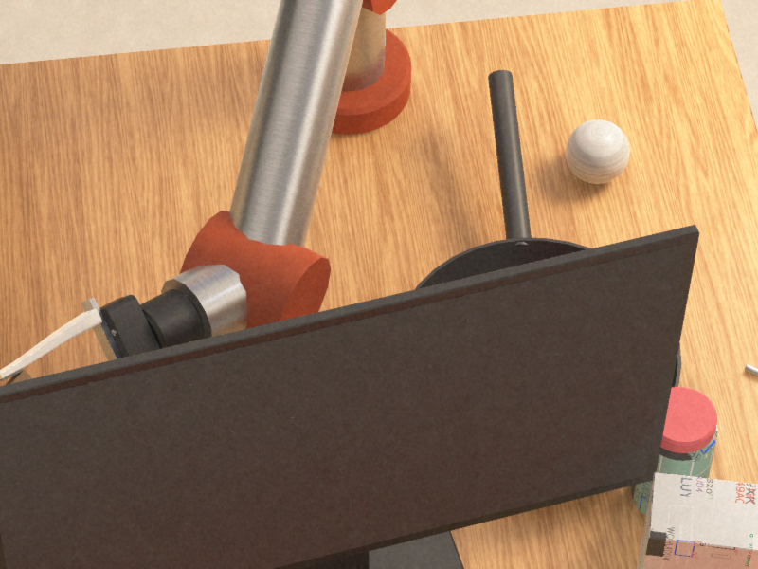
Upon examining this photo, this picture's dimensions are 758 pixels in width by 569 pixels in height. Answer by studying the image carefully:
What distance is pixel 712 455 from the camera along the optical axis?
2.17 meters

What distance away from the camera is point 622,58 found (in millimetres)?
2523

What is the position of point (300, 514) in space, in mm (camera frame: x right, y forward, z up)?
(-58, 2016, -169)

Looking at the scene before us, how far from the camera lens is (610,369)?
1982 mm

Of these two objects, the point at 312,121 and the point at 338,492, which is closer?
the point at 338,492

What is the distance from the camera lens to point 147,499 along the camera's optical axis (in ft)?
6.36

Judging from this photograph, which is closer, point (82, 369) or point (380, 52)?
point (82, 369)

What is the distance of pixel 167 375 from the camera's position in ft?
5.98

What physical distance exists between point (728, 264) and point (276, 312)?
1.427 feet

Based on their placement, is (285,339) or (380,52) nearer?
(285,339)

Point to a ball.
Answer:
(597,152)

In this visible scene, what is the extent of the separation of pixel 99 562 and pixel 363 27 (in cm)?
61.2

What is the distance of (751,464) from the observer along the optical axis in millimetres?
2262

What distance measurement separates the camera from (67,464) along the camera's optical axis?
1873 mm

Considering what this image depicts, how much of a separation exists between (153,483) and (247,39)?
1.64 metres

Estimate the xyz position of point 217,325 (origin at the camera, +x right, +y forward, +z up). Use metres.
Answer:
(-0.129, 2.183, -0.033)

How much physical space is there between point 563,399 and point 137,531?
0.32 metres

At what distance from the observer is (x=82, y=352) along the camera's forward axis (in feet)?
7.60
